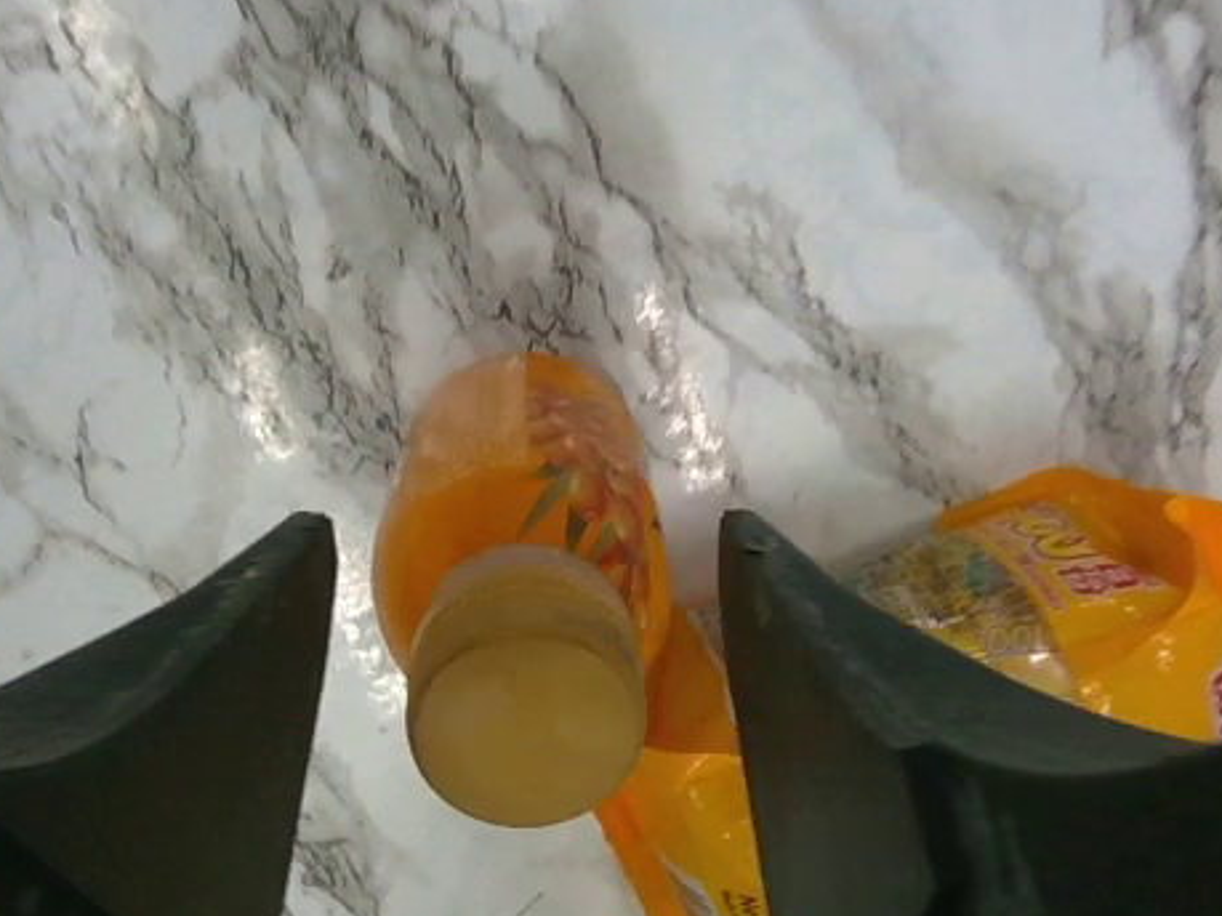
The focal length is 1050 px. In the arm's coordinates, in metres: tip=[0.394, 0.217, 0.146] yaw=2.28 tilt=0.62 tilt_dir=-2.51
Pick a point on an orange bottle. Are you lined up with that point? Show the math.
Orange bottle: at (544, 587)
Going straight down, the gripper lands at: (517, 429)
Offset right in the image ≈ 0.003 m
Offset up in the image ≈ -0.008 m
Image right, in the arm's axes = (cos(yaw), sin(yaw)) = (cos(2.28), sin(2.28)) = (-0.651, 0.759)
Image up, in the arm's axes = (-sin(yaw), cos(yaw)) = (-0.759, -0.651)
Move = offset right * image right + offset up * image up = 0.003 * (-0.651, 0.759) + (-0.008) * (-0.759, -0.651) = (0.004, 0.007) m
Target = tip + move = (0.394, 0.217) + (0.004, 0.007) = (0.398, 0.224) m
Distance to move = sqrt(0.004^2 + 0.007^2) = 0.008 m
Lined up (within 0.02 m)? 0.008 < 0.02, so yes
